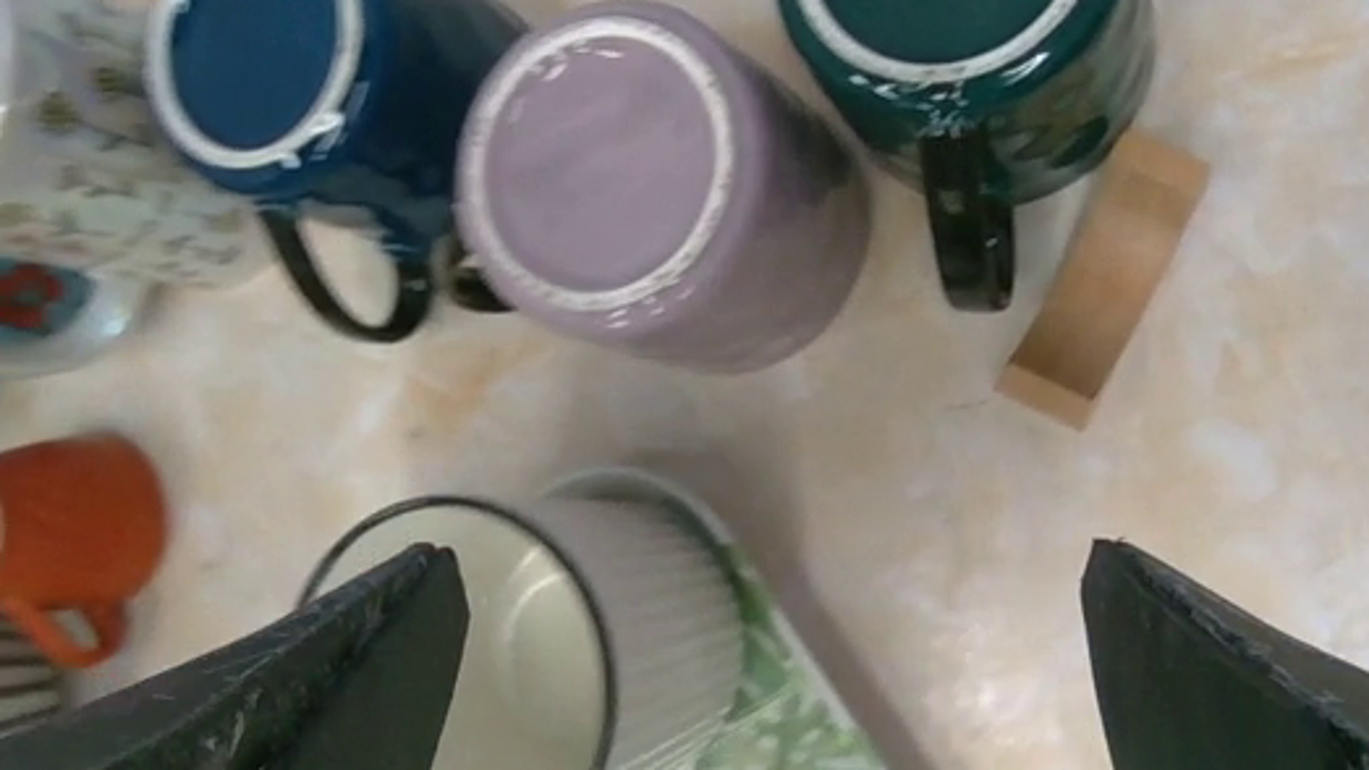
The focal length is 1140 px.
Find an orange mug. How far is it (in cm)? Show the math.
Location: (48, 519)
Endpoints: (1, 604), (124, 438)
Size in the image = √((124 − 1)² + (604 − 438)²) = 207 px
Actual size ≈ 6.8 cm
Depth = focal length × actual size ÷ size in the image = 1140 × 6.8 ÷ 207 = 37.4 cm
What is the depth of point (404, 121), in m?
0.310
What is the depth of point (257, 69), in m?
0.303
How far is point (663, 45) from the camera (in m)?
0.265
